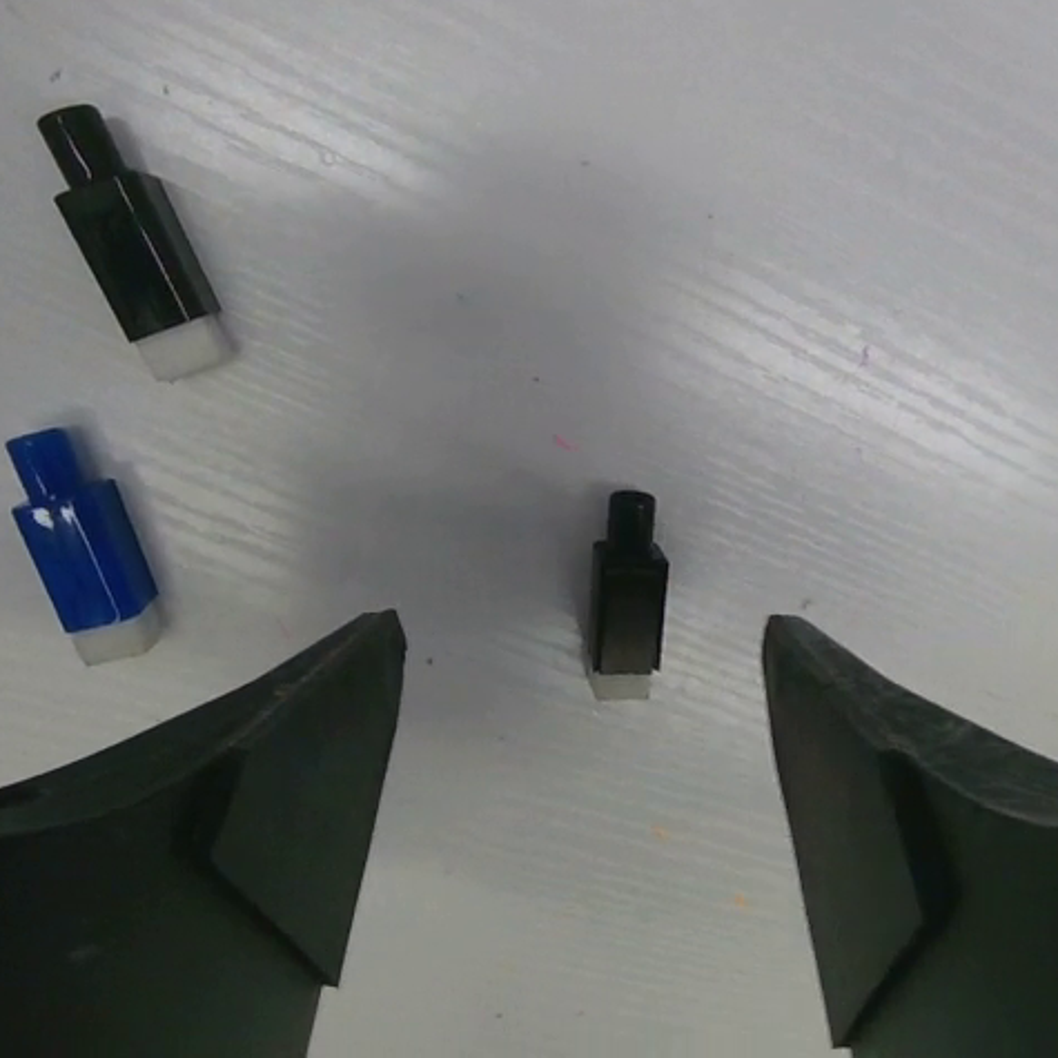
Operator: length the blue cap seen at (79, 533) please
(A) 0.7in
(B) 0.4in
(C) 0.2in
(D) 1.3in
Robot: (D)
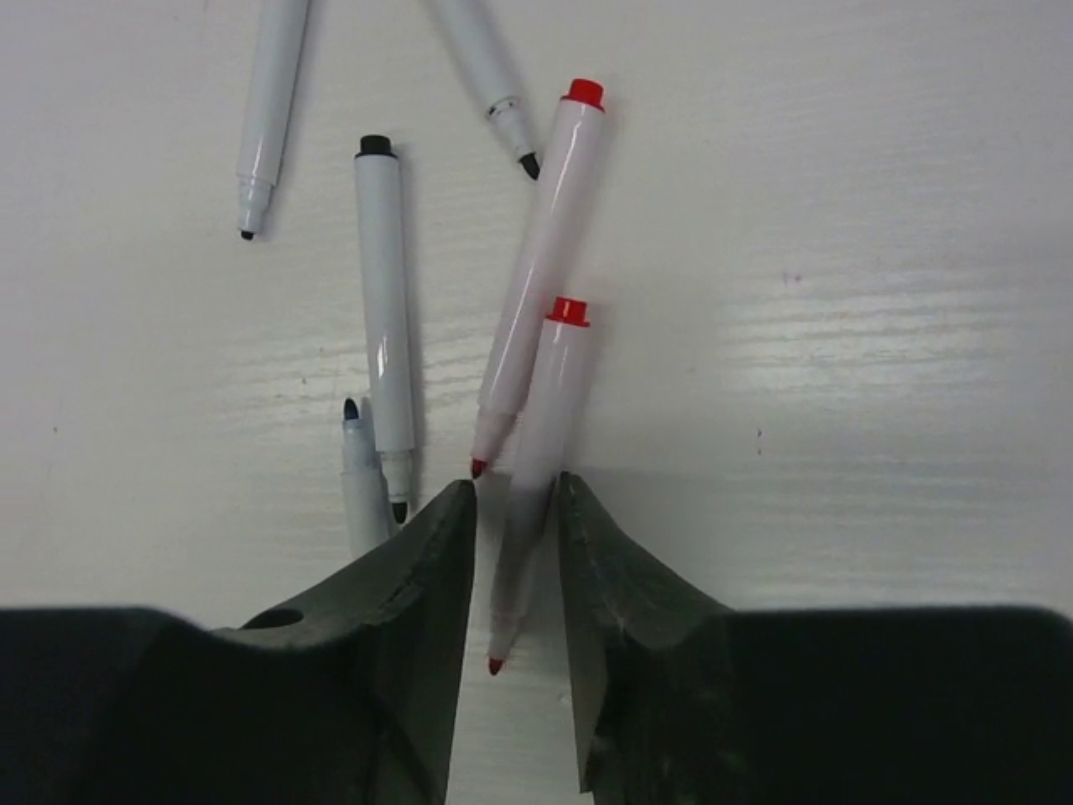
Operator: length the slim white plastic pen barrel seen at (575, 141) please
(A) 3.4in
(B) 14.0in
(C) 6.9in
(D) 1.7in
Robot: (A)
